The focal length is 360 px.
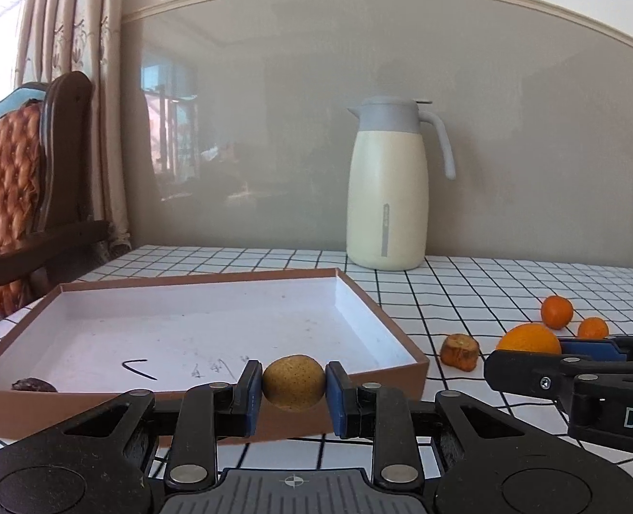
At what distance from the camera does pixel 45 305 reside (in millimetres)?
296

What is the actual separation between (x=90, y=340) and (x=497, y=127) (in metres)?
0.733

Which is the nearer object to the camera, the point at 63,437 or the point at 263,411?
the point at 63,437

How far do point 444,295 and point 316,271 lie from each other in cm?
18.2

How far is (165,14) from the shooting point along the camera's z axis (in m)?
0.612

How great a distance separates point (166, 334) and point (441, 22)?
708mm

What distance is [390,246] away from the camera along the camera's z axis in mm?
538

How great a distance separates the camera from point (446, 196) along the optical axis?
0.649 metres

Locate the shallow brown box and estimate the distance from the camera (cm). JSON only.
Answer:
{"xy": [396, 336], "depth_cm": 26.6}

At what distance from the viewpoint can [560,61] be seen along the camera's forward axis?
0.541 meters

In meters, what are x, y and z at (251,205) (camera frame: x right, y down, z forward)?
(-0.128, -0.103, 0.699)

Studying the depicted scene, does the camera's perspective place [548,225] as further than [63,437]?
Yes

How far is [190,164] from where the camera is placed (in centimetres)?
69.4

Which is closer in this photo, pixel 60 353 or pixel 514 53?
pixel 60 353

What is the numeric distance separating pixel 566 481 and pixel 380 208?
49.8 centimetres

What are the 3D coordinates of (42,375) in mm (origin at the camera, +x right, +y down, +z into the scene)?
(-246, 102, 241)

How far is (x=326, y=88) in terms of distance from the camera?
629mm

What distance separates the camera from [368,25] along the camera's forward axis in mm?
586

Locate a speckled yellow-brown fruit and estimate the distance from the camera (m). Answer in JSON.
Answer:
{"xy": [293, 382], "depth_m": 0.132}
